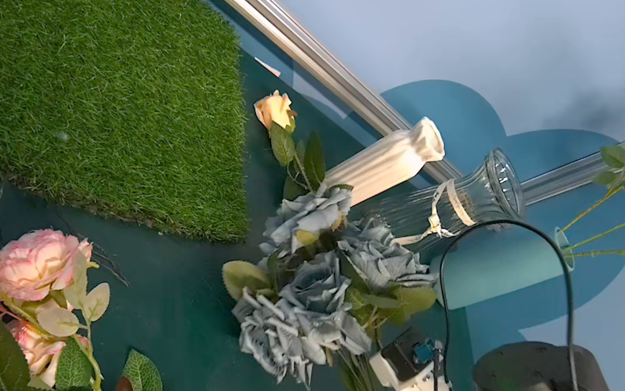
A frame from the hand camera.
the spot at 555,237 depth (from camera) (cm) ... 67
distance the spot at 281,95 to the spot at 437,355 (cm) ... 36
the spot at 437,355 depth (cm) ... 35
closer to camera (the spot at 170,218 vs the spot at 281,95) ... spot at 170,218
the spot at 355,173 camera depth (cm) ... 56
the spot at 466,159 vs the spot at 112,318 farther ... spot at 466,159
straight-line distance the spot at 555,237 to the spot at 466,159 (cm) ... 23
